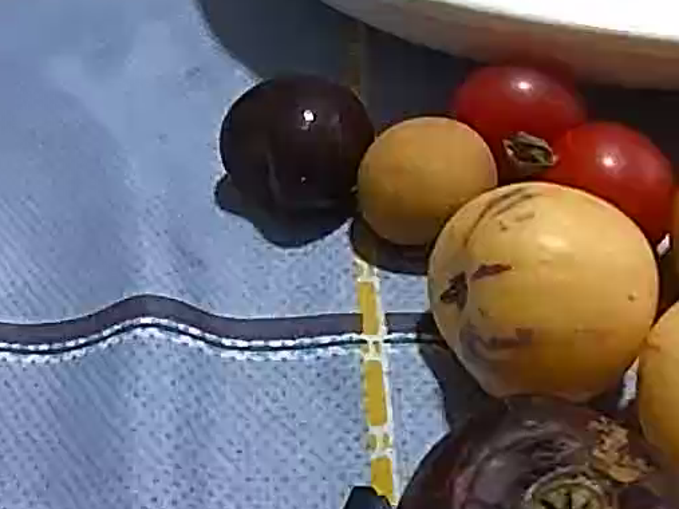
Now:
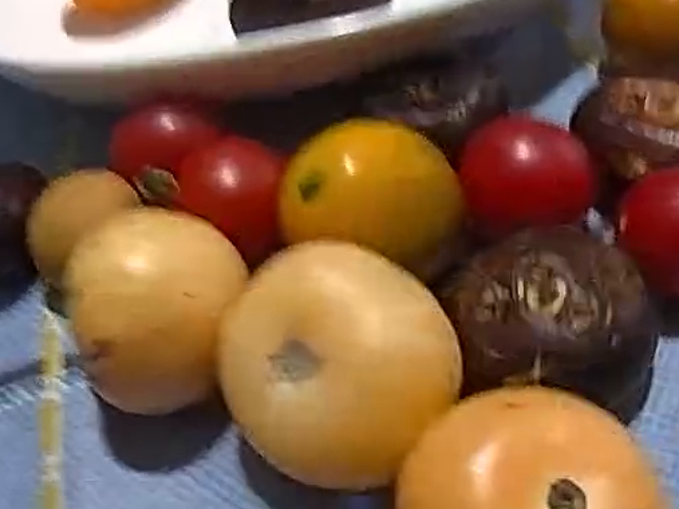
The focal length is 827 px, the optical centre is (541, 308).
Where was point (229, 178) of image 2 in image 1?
[612, 165]
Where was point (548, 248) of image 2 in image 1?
out of view
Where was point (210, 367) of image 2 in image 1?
[626, 371]
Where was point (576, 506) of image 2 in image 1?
out of view
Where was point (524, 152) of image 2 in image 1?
out of view
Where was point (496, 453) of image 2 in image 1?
out of view
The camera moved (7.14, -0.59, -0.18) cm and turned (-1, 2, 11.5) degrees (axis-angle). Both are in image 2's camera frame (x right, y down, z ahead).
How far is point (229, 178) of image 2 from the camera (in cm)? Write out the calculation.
In image 1: (612, 165)
Lens distortion: too large to triangulate
Depth ≈ 16.6 cm
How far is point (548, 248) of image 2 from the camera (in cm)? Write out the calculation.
In image 1: out of view, so can't triangulate
Depth ≈ 15.8 cm
